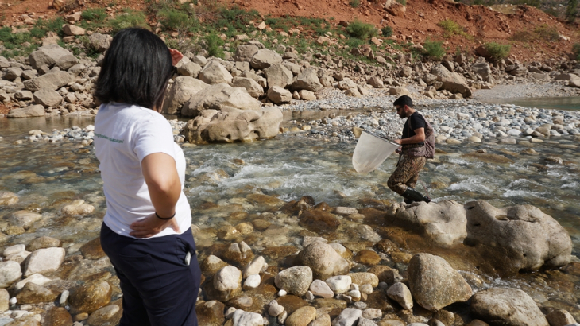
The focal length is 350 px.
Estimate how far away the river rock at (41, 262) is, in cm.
317.2
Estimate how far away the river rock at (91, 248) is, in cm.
349.2
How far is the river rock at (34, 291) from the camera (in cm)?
272.9
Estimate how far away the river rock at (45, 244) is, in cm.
353.9
